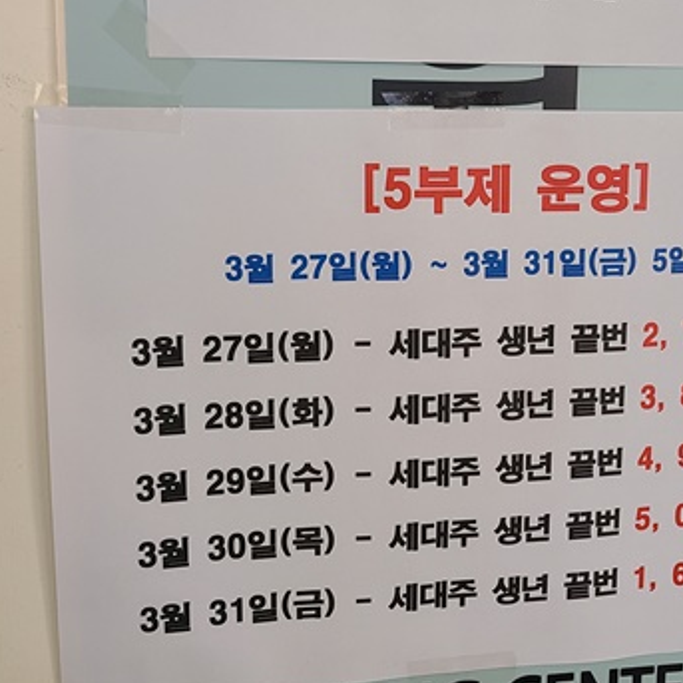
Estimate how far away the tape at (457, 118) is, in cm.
58.4
